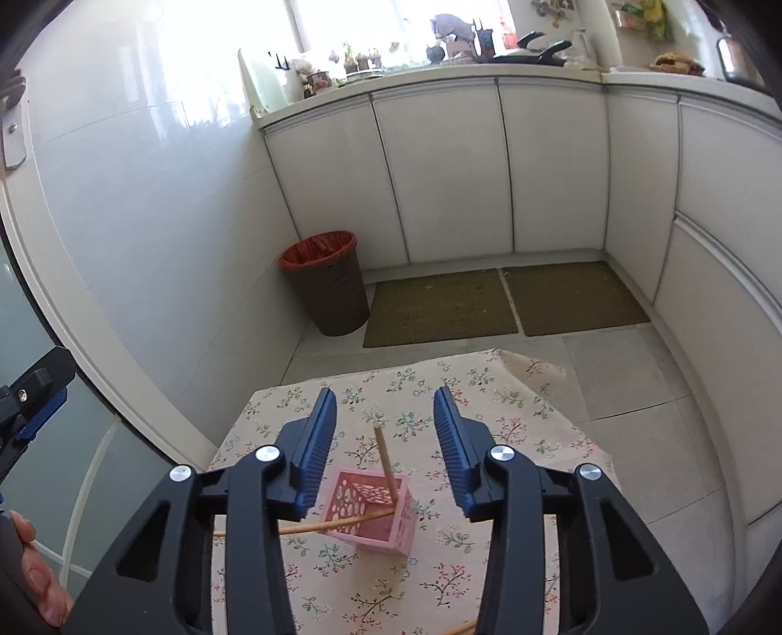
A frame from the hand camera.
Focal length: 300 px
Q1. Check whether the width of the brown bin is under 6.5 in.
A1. nope

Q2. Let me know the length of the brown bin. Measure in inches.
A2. 14.5 in

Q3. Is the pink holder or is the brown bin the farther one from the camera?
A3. the brown bin

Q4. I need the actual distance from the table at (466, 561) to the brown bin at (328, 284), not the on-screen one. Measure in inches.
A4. 31.7 in

